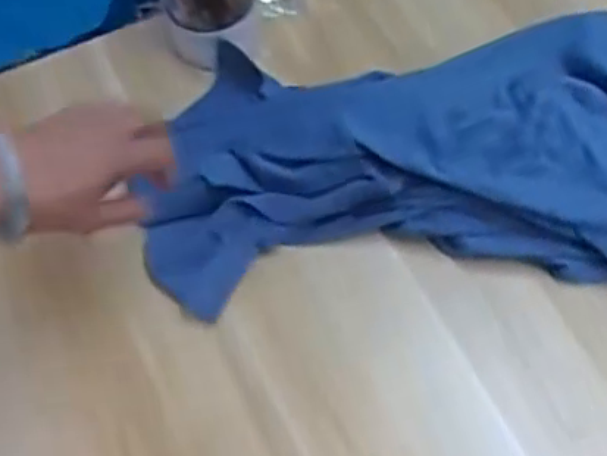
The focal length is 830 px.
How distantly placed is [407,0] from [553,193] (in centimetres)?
36.8

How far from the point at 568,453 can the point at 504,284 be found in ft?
0.438

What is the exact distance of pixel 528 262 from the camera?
62.9 cm

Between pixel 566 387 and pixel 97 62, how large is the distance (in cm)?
49.3

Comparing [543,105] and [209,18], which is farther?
[209,18]

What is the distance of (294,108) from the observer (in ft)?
2.163

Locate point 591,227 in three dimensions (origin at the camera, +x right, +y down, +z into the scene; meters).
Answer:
(0.216, -0.001, 0.604)

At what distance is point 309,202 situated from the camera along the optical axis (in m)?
0.656

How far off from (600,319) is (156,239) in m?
0.356

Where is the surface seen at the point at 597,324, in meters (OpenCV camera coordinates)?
(0.225, 0.074, 0.615)

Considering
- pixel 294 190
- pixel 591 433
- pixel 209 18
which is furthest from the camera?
pixel 209 18

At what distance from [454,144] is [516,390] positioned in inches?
7.52

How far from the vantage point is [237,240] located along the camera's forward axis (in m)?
0.673

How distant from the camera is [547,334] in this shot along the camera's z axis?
0.619 meters

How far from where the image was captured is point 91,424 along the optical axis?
0.606m

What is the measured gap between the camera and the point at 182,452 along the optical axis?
23.98 inches

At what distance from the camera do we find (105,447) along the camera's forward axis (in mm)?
606

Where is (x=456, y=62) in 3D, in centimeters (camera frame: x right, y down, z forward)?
(13.2, -14.2, 70.3)

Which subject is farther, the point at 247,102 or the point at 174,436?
the point at 247,102

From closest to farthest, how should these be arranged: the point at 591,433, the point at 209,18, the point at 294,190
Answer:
the point at 591,433 < the point at 294,190 < the point at 209,18

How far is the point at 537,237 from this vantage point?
62.0cm

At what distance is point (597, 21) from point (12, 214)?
0.491 metres
